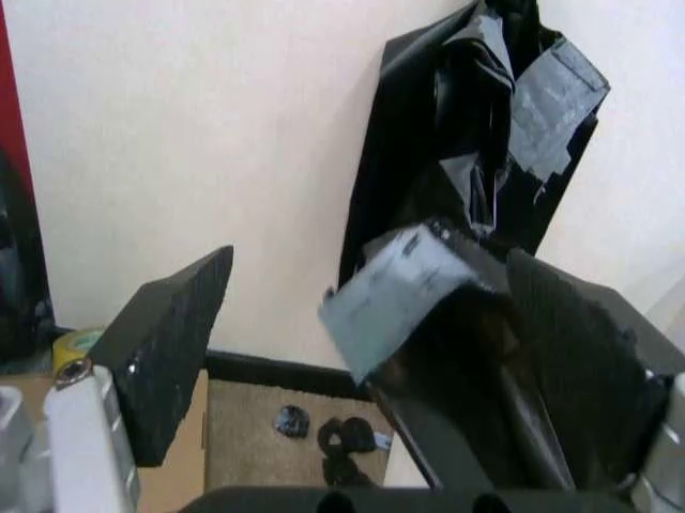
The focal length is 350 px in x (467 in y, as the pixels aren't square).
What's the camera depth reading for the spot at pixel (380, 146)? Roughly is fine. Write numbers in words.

forty-seven centimetres

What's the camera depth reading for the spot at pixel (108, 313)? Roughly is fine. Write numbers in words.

fifty-eight centimetres

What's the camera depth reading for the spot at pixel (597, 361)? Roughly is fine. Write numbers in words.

eight centimetres

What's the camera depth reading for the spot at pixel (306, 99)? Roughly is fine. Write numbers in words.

forty-eight centimetres

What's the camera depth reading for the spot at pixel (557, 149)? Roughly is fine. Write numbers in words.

forty-one centimetres

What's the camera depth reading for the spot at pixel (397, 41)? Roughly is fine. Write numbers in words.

forty-five centimetres

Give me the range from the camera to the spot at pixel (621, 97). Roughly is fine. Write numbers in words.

fifty-two centimetres

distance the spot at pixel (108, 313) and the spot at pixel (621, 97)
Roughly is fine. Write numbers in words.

eighty-six centimetres

